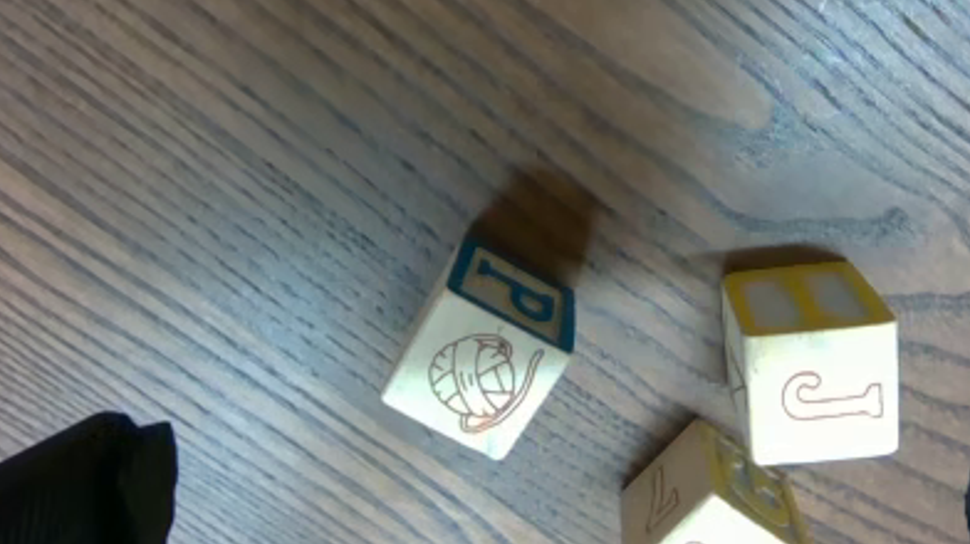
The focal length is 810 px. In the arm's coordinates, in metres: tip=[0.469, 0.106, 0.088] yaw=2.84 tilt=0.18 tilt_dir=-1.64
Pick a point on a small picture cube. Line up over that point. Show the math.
Small picture cube: pixel (491, 347)
Going straight down, the gripper lands at: (553, 213)
Error right in the image ≈ -0.012 m
Error up in the image ≈ -0.018 m
Image right, in the arm's axes = (cos(yaw), sin(yaw)) = (cos(2.84), sin(2.84)) = (-0.955, 0.297)
Image up, in the arm's axes = (-sin(yaw), cos(yaw)) = (-0.297, -0.955)
Move = error right × image right + error up × image up = -0.012 × (-0.955, 0.297) + (-0.018) × (-0.297, -0.955) = (0.017, 0.014) m
Target = tip + move = (0.469, 0.106) + (0.017, 0.014) = (0.486, 0.120) m
Length of the move = √(0.017² + 0.014²) = 0.022 m
Lined up before moving (within 0.02 m)? 0.022 ≥ 0.02, so no
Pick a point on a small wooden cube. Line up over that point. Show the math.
Small wooden cube: pixel (810, 322)
Going straight down, the gripper lands at: (553, 213)
Error right in the image ≈ 0.052 m
Error up in the image ≈ -0.013 m
Image right, in the arm's axes = (cos(yaw), sin(yaw)) = (cos(2.84), sin(2.84)) = (-0.955, 0.297)
Image up, in the arm's axes = (-sin(yaw), cos(yaw)) = (-0.297, -0.955)
Move = error right × image right + error up × image up = 0.052 × (-0.955, 0.297) + (-0.013) × (-0.297, -0.955) = (-0.046, 0.028) m
Target = tip + move = (0.469, 0.106) + (-0.046, 0.028) = (0.423, 0.134) m
Length of the move = √((-0.046)² + 0.028²) = 0.054 m
Lined up before moving (within 0.02 m)? 0.054 ≥ 0.02, so no
